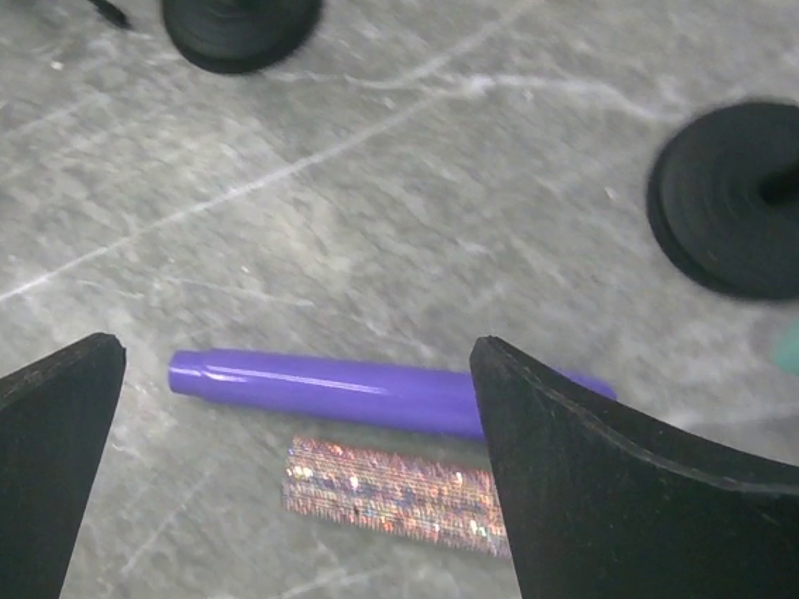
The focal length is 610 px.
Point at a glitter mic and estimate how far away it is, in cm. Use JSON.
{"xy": [406, 496], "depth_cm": 29.8}
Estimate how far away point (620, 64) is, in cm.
36.7
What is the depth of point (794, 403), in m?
0.318
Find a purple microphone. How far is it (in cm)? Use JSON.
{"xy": [402, 398], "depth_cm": 31.4}
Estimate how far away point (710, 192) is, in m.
0.331
